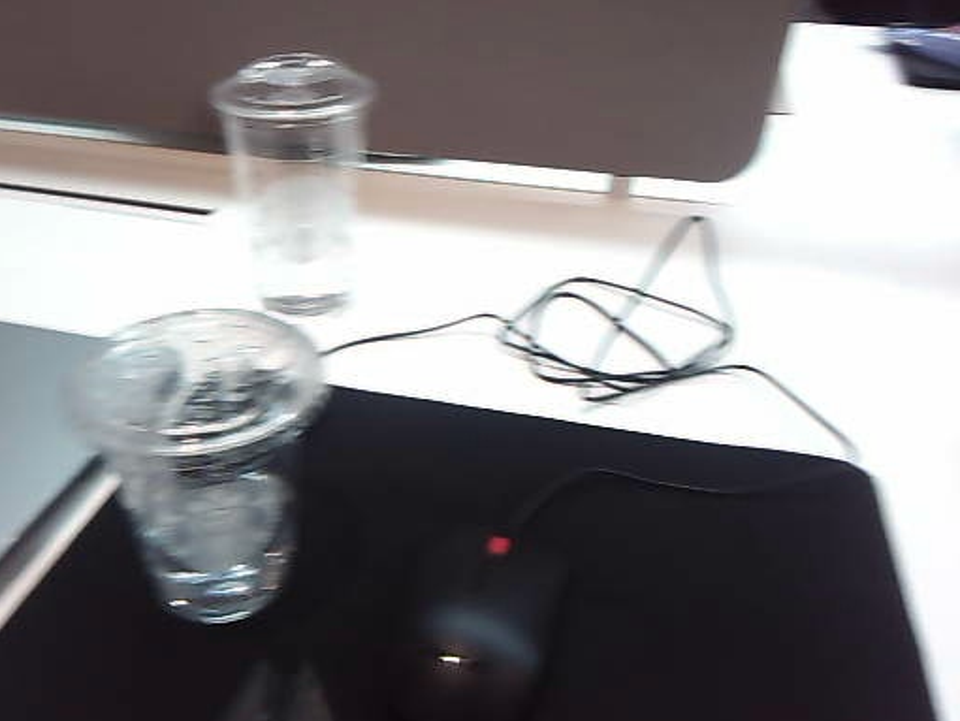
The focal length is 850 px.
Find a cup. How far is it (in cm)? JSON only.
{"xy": [196, 401], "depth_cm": 30.4}
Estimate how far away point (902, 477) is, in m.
0.43
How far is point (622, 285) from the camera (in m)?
0.60
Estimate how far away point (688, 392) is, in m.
0.49
